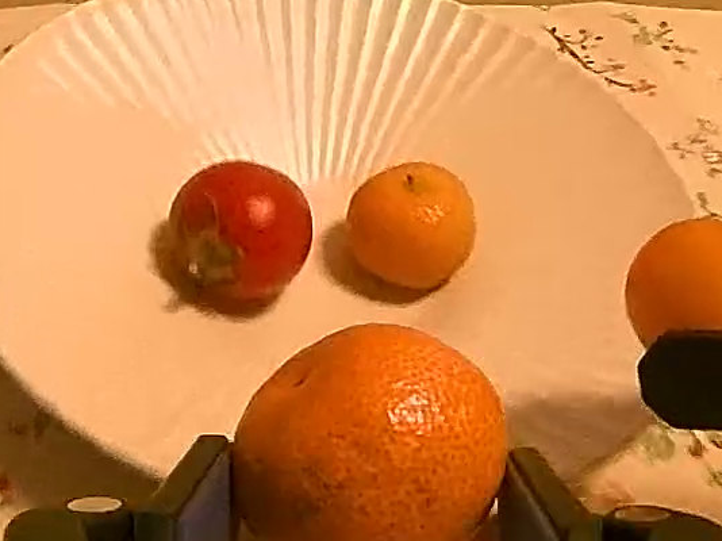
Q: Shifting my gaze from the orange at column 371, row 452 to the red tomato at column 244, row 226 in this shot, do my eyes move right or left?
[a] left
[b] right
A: [a]
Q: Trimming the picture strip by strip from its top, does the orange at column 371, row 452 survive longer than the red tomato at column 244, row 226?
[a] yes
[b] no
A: [a]
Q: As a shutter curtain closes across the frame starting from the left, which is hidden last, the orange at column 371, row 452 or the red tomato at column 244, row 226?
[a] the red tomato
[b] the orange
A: [b]
